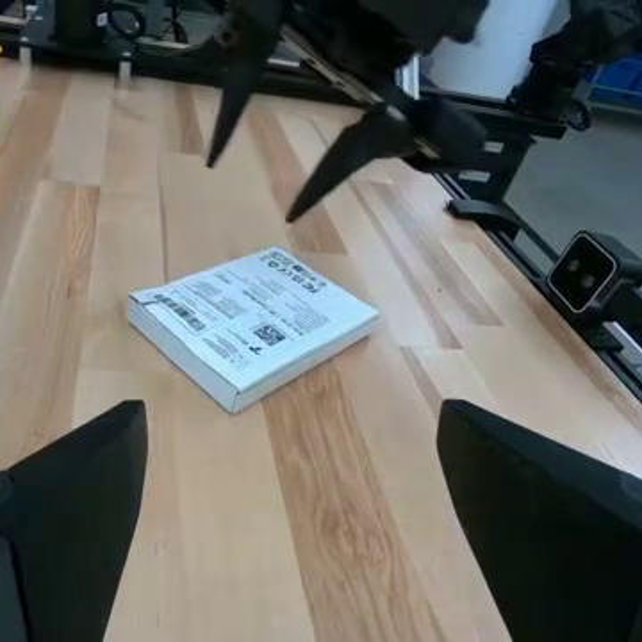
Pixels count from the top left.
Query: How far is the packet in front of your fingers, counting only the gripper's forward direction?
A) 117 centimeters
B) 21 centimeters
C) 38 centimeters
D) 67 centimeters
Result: B
